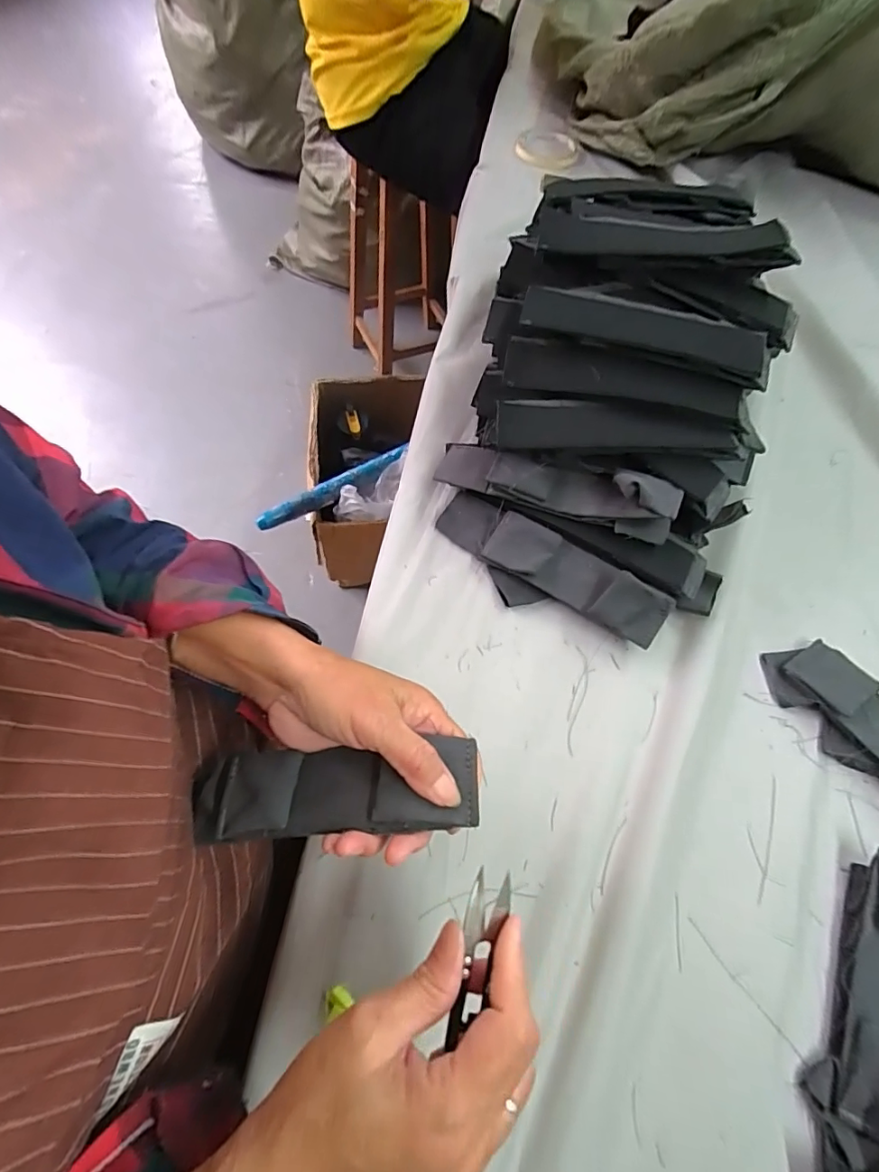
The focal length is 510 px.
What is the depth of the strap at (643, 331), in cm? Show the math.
Opposite edges: (523, 297), (769, 363)
True size ≈ 19.8 cm
Size in the image = √((769 − 523)² + (363 − 297)²) = 255 px
Distance from the camera = focal length × true size ÷ size in the image = 510 × 19.8 ÷ 255 = 39.6 cm
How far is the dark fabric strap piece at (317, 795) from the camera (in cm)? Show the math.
Opposite edges: (191, 802), (477, 781)
True size ≈ 15.9 cm
Size in the image = √((477 − 191)² + (802 − 781)²) = 287 px
Distance from the camera = focal length × true size ÷ size in the image = 510 × 15.9 ÷ 287 = 28.3 cm
